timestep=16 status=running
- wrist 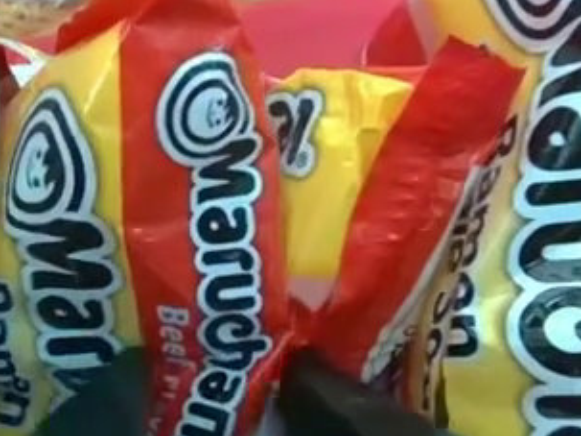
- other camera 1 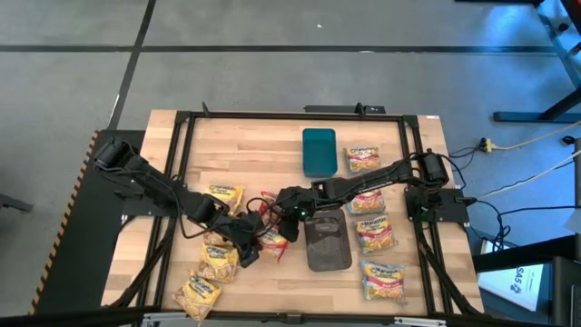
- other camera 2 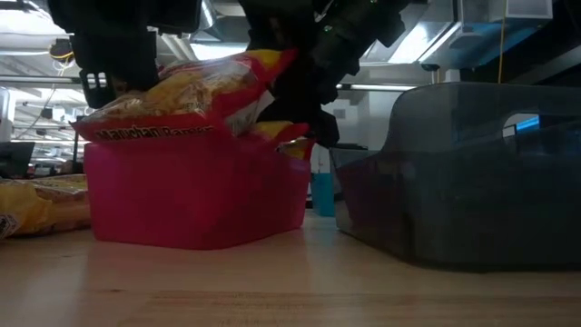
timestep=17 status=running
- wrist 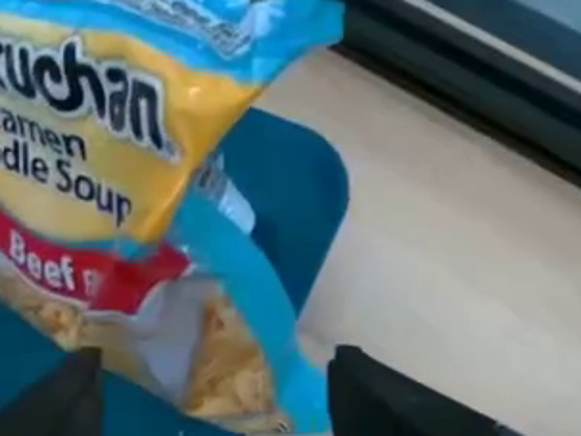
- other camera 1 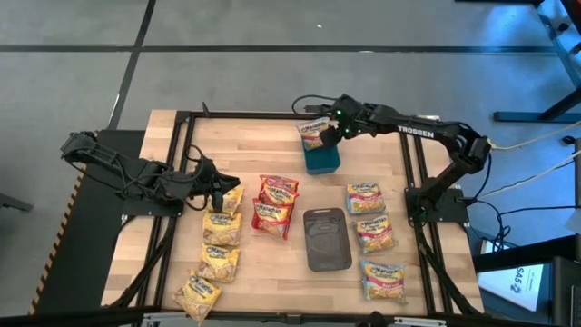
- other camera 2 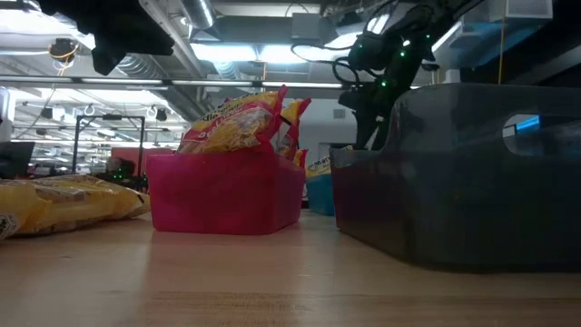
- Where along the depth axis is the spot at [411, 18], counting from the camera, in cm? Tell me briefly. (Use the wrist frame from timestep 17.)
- It's 24.2cm away.
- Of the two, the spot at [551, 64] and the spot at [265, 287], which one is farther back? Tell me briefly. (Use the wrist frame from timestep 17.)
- the spot at [551, 64]
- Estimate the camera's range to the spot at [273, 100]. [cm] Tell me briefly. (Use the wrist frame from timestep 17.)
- The depth is 24.8cm.
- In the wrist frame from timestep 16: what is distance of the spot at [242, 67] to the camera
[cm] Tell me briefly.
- About 9.2cm from the camera.
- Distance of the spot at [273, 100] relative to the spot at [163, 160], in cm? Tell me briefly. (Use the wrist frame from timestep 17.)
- Straight line: 14.3cm.
